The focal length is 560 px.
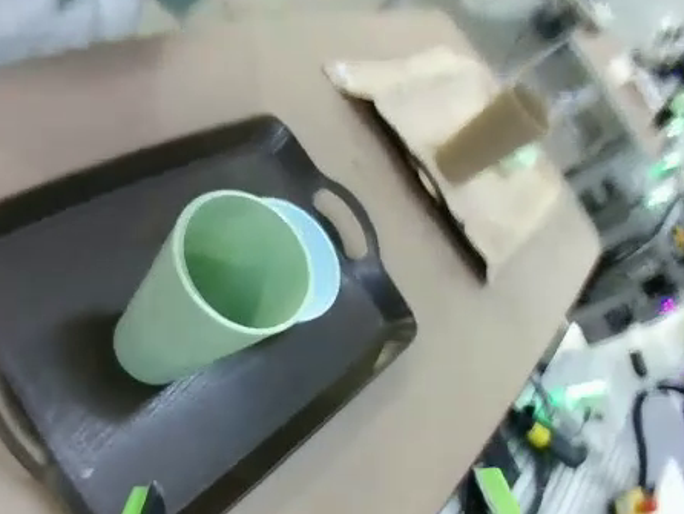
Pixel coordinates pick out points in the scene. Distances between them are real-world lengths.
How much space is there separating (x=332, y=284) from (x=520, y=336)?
0.379 m

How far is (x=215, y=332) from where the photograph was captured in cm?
28.8

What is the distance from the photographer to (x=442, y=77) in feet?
3.046

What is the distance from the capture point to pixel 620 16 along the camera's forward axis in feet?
12.241

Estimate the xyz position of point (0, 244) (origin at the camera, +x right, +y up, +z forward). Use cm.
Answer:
(-25.9, 1.4, 37.2)

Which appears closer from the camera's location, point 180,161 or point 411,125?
point 180,161

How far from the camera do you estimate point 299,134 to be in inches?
25.28

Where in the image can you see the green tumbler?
(220, 289)

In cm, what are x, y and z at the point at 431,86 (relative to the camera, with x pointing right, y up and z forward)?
(15.1, 28.2, 89.3)

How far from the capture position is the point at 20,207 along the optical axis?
37.9 centimetres

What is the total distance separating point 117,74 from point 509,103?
1.517 ft

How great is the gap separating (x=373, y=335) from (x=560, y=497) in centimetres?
60.2

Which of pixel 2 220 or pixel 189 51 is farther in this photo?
pixel 189 51

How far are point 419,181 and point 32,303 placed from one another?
0.523 m

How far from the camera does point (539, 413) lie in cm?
94.9

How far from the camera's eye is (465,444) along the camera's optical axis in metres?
0.592

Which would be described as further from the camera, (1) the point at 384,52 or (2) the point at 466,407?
(1) the point at 384,52

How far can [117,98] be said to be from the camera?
0.501 meters
